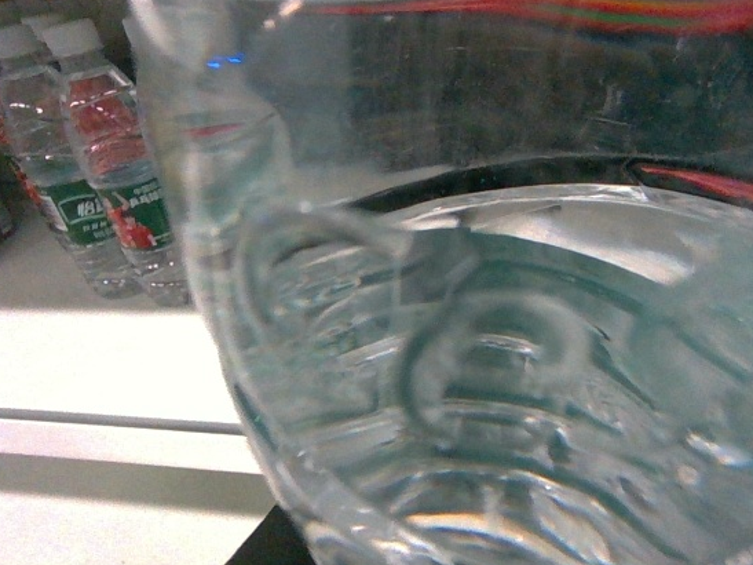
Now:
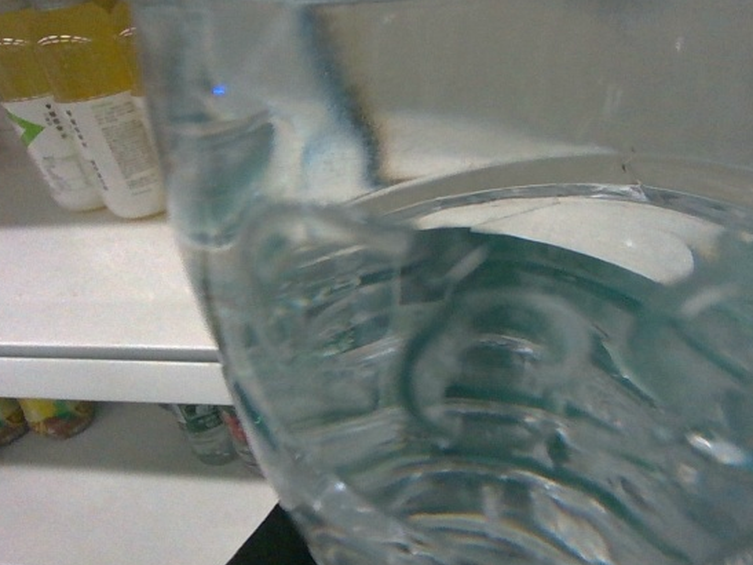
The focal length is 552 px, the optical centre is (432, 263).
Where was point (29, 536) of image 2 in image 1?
out of view
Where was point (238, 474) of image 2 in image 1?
[141, 306]
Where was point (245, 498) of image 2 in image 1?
[144, 327]
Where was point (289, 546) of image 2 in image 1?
on the gripper
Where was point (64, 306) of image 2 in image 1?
out of view
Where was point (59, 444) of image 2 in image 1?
out of view
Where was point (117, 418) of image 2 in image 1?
[12, 263]
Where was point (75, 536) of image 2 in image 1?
out of view
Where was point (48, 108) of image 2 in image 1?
out of view
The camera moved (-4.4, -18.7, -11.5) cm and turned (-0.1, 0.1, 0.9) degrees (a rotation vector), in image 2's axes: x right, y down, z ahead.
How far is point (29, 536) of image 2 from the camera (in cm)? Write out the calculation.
Match in image 1: out of view, so can't triangulate
Depth by eye ≈ 56.1 cm
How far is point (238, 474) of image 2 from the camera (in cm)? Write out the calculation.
Match in image 1: (141, 306)
Lens distortion: small
Without the rotation = (141, 306) rotated by (0.1, -0.1, -0.9) degrees = (141, 310)
Parallax in y = 310 - 474 = -164 px
Pixels from centre = 310 - 263 = 47 px
Depth = (focal length · move down - pixels from centre · move ahead) / parallax = (552 · (-18.7) - 47 · (-11.5)) / (-164) = (-10322.4 - (-540.5)) / (-164) = -9781.9 / (-164) = 59.6 cm
